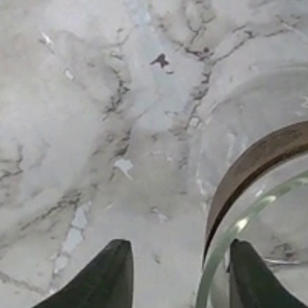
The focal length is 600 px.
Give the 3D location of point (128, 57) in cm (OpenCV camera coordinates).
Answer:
(-1.0, -3.9, 24.9)

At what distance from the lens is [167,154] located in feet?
0.838

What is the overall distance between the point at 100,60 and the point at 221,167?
0.067m

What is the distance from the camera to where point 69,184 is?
0.263 metres

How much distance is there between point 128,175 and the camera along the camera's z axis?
0.259m

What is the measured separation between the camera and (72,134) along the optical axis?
258 millimetres

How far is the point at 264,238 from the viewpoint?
254 mm

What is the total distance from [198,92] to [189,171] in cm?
3.3

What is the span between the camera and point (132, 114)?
0.253m

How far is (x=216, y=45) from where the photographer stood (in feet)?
0.800

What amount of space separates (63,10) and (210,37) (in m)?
0.060

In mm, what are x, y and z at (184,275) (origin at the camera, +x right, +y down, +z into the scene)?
(14, 54, 266)

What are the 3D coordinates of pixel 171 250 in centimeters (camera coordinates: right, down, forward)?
(0.8, 4.3, 26.4)

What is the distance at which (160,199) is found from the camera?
260mm

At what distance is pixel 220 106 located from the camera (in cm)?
24.9

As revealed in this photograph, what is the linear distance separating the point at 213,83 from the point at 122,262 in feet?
0.436
